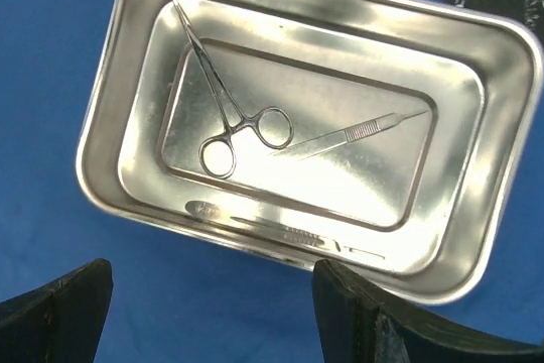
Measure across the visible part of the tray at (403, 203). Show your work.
Real span: about 23.7 cm
Edges: (100, 65), (513, 174)
Apparent span = sqrt((513 - 100)^2 + (174 - 65)^2) = 427 px
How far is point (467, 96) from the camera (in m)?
0.25
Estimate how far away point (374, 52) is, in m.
0.26
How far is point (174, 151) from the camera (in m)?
0.27
